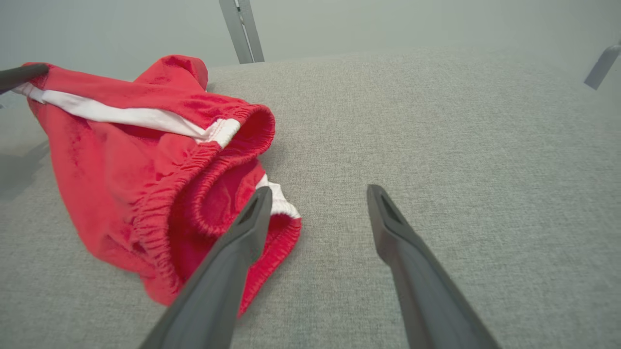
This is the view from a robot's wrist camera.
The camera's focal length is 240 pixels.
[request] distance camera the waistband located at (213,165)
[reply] 14.6 centimeters, roughly.
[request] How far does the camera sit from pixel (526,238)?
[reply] Somewhere near 14.0 centimeters.
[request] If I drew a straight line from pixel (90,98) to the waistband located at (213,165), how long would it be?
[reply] ~17.0 centimeters
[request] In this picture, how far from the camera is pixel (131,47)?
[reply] 66.6 centimeters.
